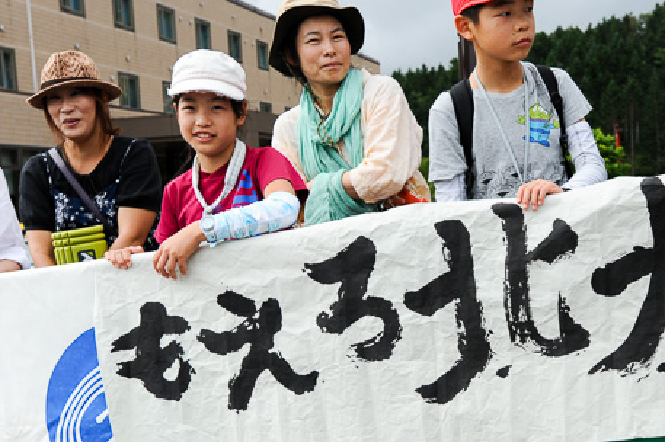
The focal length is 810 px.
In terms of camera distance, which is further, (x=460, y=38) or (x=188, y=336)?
(x=460, y=38)

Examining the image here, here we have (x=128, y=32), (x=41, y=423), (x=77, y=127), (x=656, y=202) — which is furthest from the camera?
(x=128, y=32)

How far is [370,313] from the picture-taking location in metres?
2.55

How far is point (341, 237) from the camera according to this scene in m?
2.58

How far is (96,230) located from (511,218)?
1770 millimetres

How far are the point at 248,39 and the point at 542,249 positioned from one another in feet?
135

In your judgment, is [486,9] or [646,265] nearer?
[646,265]

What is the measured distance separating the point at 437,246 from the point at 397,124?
886 mm

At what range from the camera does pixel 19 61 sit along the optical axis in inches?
1127

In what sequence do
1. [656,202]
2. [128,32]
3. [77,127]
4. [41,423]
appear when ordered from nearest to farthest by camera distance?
[656,202], [41,423], [77,127], [128,32]

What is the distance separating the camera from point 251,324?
266 cm

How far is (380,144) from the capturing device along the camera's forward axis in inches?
126

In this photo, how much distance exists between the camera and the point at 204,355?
2.70 meters

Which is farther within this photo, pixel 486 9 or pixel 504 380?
pixel 486 9

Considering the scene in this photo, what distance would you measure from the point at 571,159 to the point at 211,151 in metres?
1.38

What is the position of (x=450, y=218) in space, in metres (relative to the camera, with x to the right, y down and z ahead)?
(0.37, -0.01, 2.49)

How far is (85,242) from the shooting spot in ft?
11.0

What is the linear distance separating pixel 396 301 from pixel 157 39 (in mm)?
34998

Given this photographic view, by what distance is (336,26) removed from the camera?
134 inches

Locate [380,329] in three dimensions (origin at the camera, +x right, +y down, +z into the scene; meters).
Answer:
(0.15, 0.34, 2.54)

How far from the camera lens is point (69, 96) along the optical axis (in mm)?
3532

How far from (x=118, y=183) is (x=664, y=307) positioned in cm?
221

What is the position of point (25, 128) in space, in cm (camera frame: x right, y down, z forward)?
(-1020, -307, 2773)
